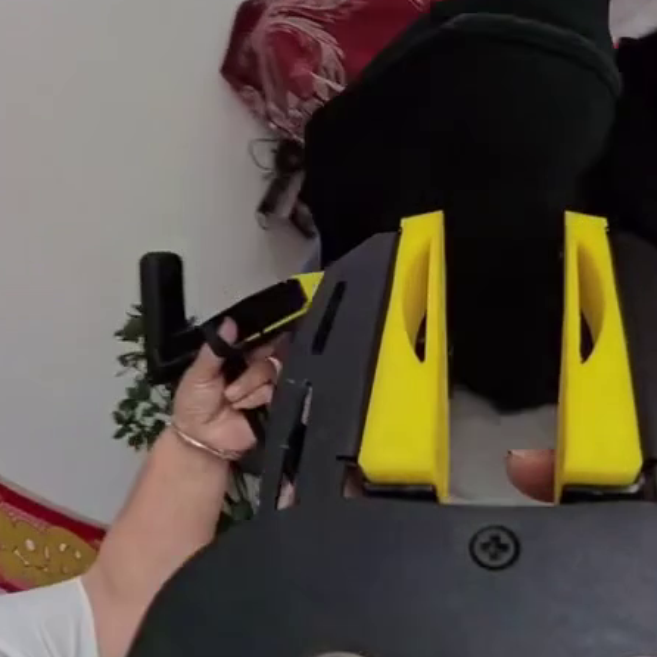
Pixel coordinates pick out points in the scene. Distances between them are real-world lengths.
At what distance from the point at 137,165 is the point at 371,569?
54.64 inches

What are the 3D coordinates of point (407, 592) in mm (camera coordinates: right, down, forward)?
(7, 35, 49)

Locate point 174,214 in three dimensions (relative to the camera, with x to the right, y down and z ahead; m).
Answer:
(-0.496, -0.325, 1.265)

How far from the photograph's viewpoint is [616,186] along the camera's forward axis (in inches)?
8.53

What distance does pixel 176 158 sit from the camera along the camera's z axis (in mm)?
1216

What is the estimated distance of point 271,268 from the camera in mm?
1383

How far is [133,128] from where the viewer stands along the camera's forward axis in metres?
1.16

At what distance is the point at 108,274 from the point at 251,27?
0.86 meters

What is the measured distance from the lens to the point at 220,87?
1180mm

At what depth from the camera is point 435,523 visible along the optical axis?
2.12 inches

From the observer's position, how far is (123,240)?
4.095ft

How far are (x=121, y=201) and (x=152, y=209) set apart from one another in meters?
0.10

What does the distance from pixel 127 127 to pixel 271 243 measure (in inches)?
23.25

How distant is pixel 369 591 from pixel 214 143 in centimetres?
136.9

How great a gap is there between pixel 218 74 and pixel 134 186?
1.413 ft

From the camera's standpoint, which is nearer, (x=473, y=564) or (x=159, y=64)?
(x=473, y=564)

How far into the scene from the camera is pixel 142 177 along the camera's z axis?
3.963 ft

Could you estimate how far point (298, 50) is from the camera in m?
0.80

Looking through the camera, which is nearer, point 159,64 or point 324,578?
point 324,578

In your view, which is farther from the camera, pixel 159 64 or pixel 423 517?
pixel 159 64

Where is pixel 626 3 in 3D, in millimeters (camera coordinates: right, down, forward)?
(567, -655, 499)
